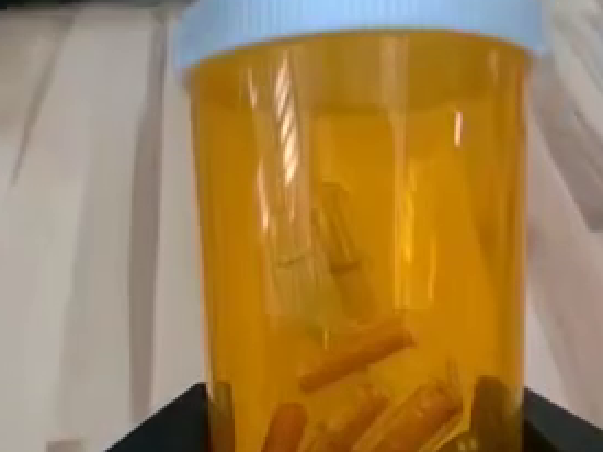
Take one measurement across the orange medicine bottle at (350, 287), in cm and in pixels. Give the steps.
Physical span ≈ 3.6 cm
Edge pixels: (202, 287), (522, 287)
Apparent span = 522 - 202 = 320 px
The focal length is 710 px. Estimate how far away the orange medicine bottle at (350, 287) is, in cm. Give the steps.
Depth = focal length · physical span / apparent span = 710 · 3.6 / 320 = 8.0 cm
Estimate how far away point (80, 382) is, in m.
0.317
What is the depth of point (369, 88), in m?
0.070
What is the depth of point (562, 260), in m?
0.352
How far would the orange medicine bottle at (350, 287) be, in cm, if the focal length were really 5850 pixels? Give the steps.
Depth = focal length · physical span / apparent span = 5850 · 3.6 / 320 = 65.8 cm
